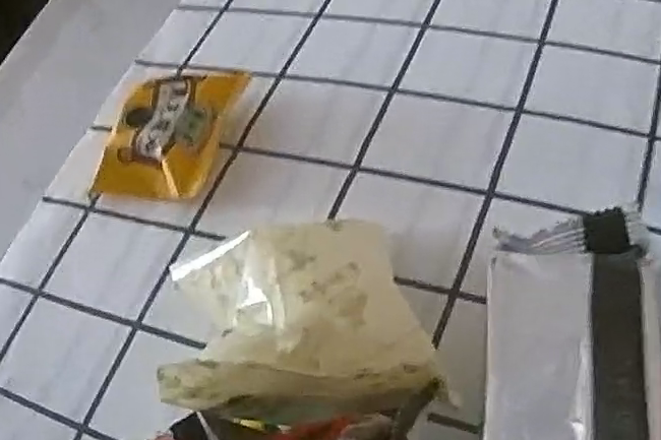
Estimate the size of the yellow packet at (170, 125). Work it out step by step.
Actual span ~ 5.1 cm
Opposite edges: (143, 200), (191, 71)
Apparent span = sqrt((191 - 143)**2 + (200 - 71)**2) = 138 px
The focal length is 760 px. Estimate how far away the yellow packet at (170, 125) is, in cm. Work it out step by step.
Depth = focal length * actual span / apparent span = 760 * 5.1 / 138 = 28.1 cm
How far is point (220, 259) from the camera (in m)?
0.198
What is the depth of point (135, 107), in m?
0.265
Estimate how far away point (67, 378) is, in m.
0.241
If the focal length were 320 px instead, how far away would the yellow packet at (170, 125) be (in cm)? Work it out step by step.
Depth = focal length * actual span / apparent span = 320 * 5.1 / 138 = 11.8 cm
